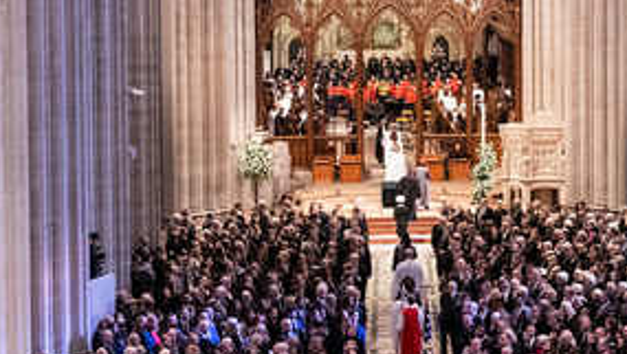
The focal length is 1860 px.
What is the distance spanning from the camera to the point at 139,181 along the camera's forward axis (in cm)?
3258

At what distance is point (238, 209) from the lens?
34210 mm

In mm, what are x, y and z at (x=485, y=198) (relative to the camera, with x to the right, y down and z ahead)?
(3593, 461, 38945)

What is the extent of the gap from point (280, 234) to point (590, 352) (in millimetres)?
10409

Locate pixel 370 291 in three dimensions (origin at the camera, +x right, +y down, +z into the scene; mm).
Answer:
(1061, 2121, 34505)

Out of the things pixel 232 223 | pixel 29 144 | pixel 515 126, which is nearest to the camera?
pixel 29 144

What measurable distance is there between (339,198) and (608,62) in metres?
7.40

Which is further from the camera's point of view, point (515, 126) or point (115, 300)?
point (515, 126)

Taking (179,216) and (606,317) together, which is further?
(179,216)

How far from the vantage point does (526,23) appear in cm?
4358

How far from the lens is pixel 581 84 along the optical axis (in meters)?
39.6

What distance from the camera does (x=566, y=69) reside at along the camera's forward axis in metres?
41.4

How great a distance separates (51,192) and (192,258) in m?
5.44

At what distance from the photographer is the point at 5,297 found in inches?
857

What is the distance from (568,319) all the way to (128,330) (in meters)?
6.15

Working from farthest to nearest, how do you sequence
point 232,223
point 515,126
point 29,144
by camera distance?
point 515,126
point 232,223
point 29,144

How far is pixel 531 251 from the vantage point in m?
31.0

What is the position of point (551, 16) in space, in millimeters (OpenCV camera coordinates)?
(5398, -3649, 42259)

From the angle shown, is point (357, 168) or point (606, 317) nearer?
point (606, 317)

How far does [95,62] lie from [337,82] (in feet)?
66.1

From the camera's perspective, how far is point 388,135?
39.5 m

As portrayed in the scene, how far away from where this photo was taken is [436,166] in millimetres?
46054

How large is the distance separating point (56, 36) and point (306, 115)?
21.1m
